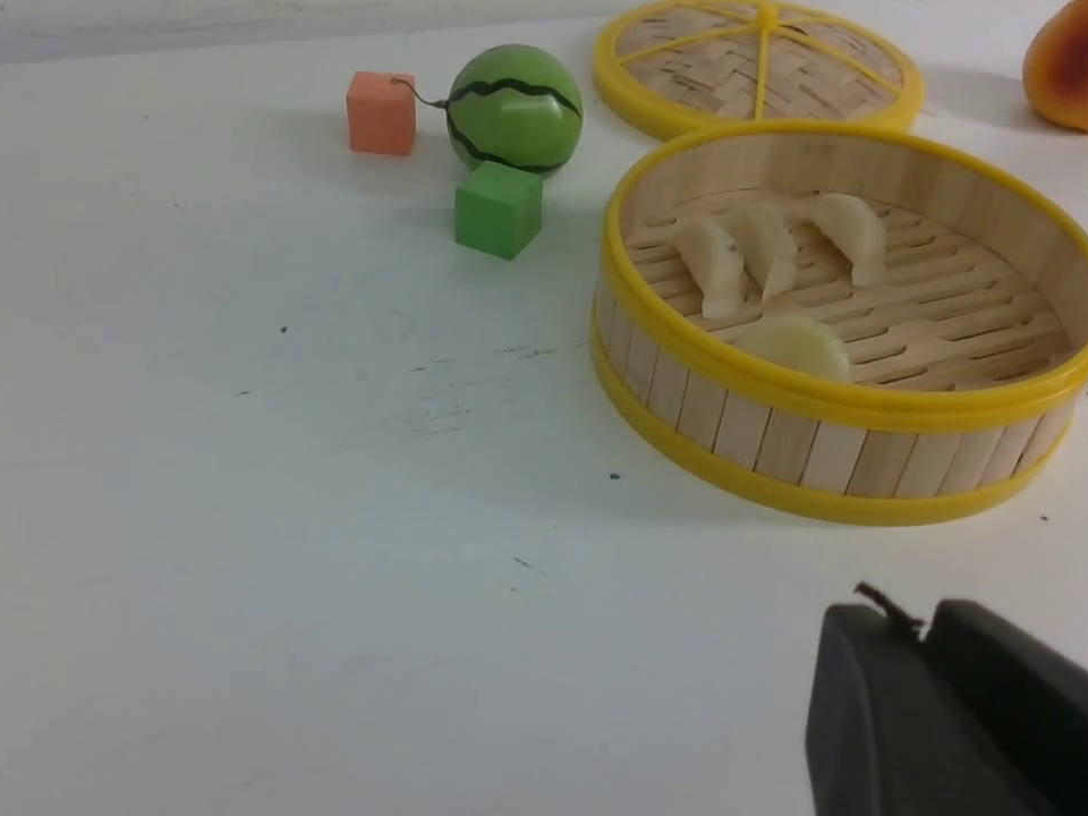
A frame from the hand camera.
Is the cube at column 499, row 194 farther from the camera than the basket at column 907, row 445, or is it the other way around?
The cube.
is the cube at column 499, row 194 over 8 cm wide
No.
